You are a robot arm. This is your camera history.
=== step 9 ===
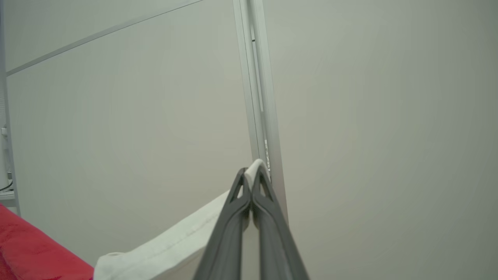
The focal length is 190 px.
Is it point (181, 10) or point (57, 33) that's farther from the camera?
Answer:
point (57, 33)
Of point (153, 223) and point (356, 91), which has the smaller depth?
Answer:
point (356, 91)
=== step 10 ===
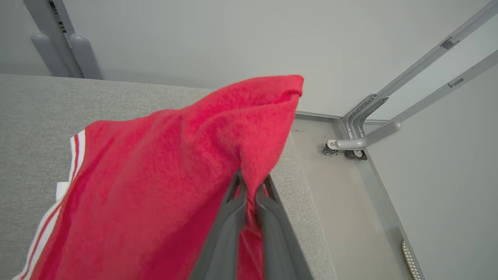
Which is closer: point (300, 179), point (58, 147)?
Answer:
point (58, 147)
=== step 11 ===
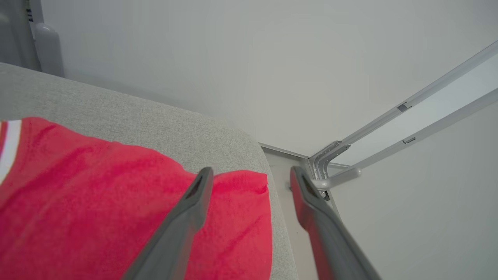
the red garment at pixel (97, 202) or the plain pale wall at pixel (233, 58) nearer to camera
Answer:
the red garment
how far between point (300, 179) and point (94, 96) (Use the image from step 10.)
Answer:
about 304 mm
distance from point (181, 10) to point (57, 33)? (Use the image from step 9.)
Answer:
about 507 mm
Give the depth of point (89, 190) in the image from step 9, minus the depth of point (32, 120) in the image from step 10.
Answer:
430 mm
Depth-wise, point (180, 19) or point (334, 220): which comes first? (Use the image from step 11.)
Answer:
point (334, 220)
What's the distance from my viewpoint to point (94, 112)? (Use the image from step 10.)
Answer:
about 239 mm
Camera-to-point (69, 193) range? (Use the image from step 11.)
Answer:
about 127 mm
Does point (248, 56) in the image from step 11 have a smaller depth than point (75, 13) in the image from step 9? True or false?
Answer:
true
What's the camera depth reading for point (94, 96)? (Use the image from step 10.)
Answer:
about 250 mm
